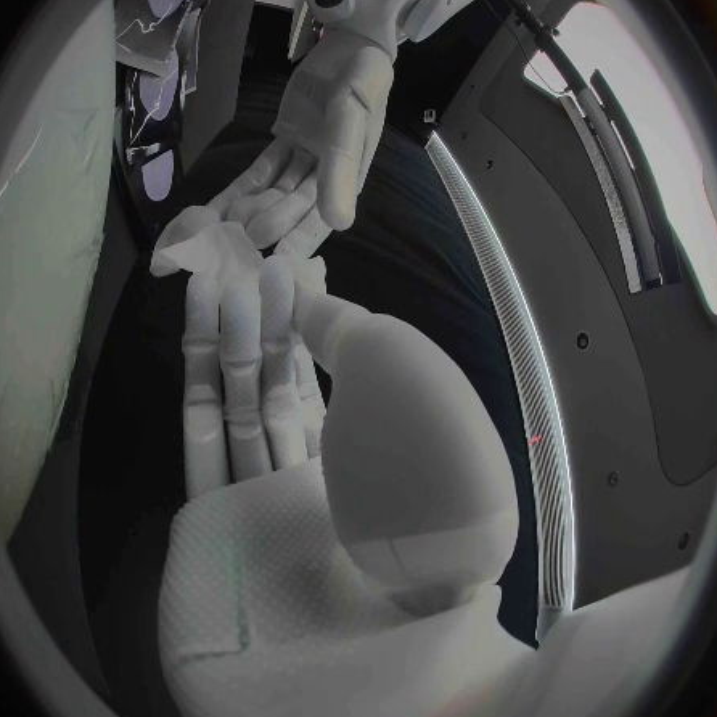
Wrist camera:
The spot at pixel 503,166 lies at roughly 1.3 metres from the camera.
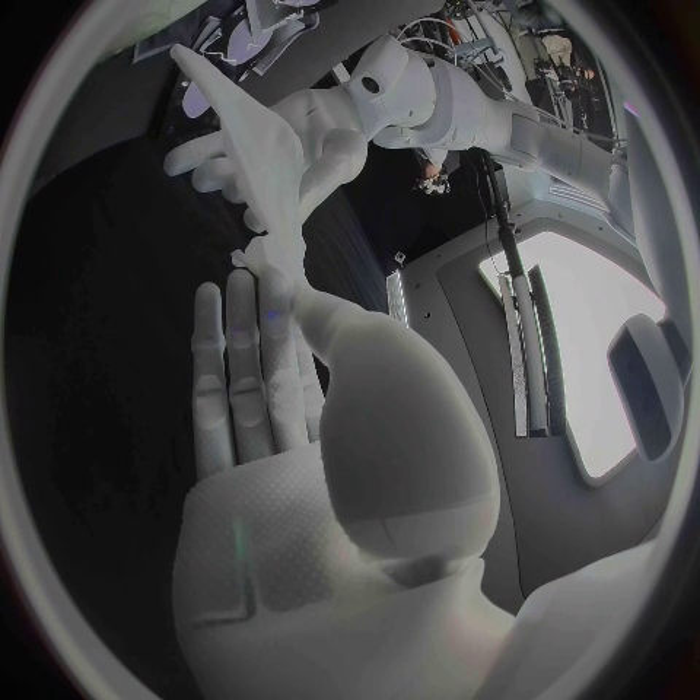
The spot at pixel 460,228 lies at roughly 2.3 metres from the camera.
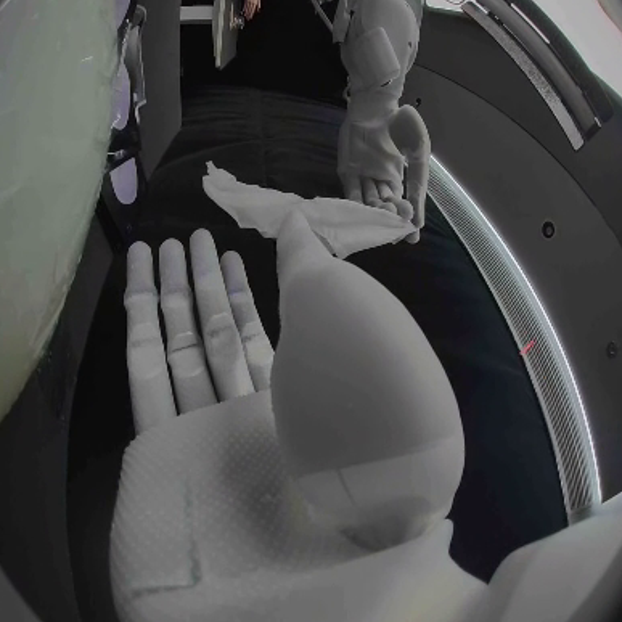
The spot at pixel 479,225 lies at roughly 1.1 metres from the camera.
